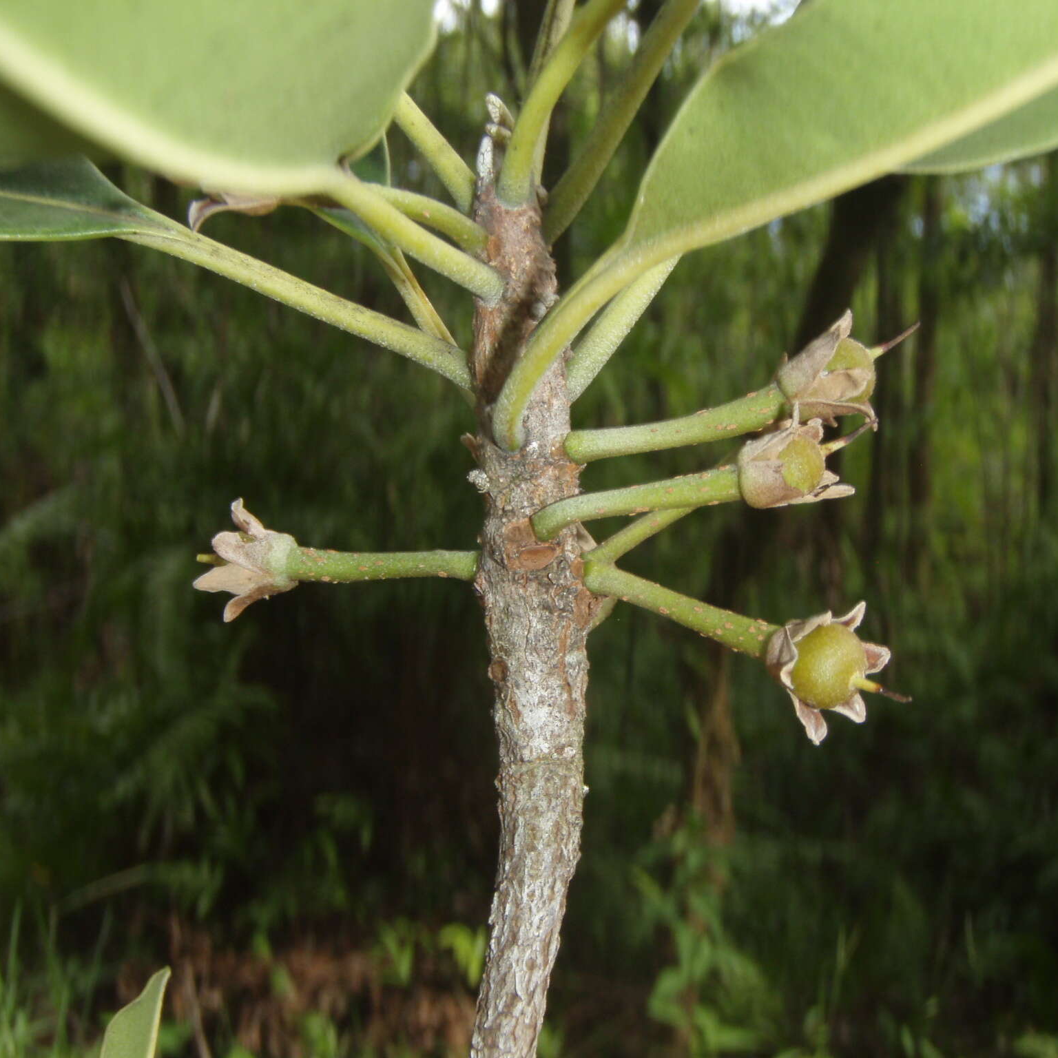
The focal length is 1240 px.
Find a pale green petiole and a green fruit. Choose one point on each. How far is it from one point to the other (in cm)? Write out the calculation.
Pale green petiole: pixel (310, 299), depth ≈ 11.5 cm
Green fruit: pixel (828, 666), depth ≈ 11.6 cm
Gap across the image ≈ 5.9 cm
Depth gap = 11.6 − 11.5 = 0.1 cm
Straight-line distance = √(gap across the image² + depth gap²) = √(5.9² + 0.1²) = 5.9 cm
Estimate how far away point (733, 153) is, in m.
0.093
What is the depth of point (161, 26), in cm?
7.1
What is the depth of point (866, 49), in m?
0.087
